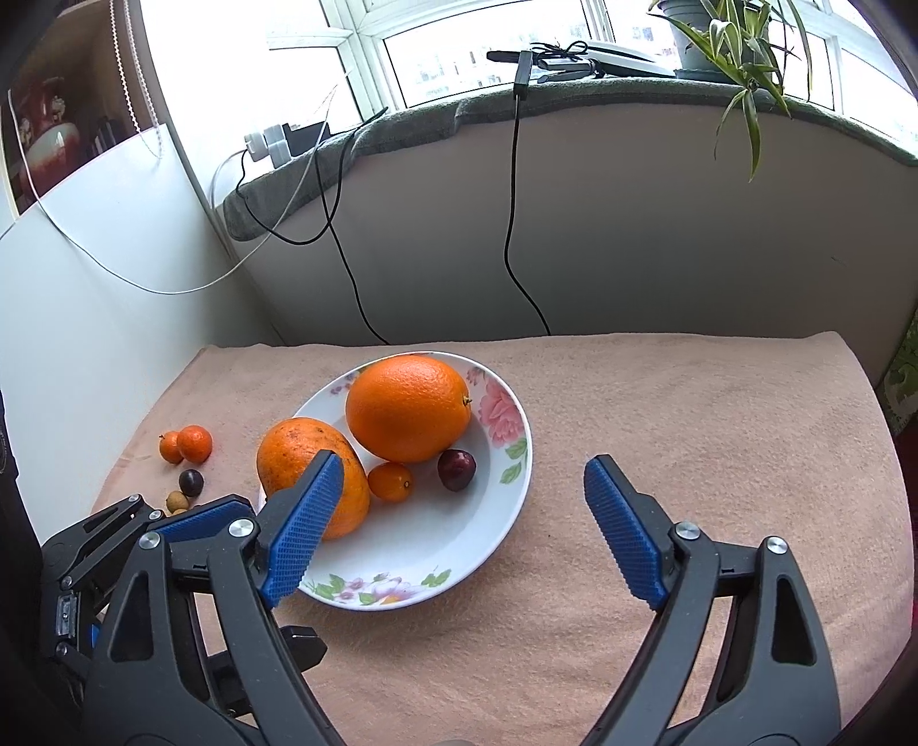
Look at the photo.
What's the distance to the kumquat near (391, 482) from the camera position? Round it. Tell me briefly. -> 0.19 m, roughly.
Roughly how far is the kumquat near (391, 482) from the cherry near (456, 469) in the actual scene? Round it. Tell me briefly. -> 0.04 m
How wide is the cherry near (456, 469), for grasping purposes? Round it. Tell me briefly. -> 0.02 m
